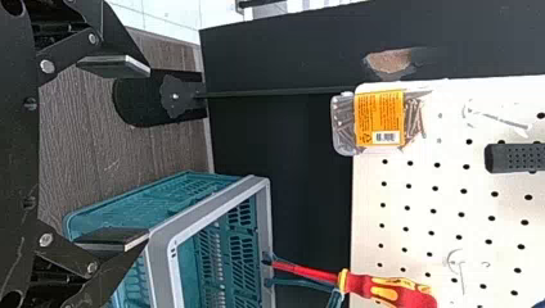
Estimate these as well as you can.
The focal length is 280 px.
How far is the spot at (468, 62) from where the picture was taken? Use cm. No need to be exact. 34 cm
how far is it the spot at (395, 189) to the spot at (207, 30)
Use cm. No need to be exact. 40 cm
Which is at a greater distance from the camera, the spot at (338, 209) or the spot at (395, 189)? the spot at (338, 209)
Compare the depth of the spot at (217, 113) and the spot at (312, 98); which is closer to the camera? the spot at (312, 98)
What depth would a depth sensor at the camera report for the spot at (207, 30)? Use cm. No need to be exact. 49 cm
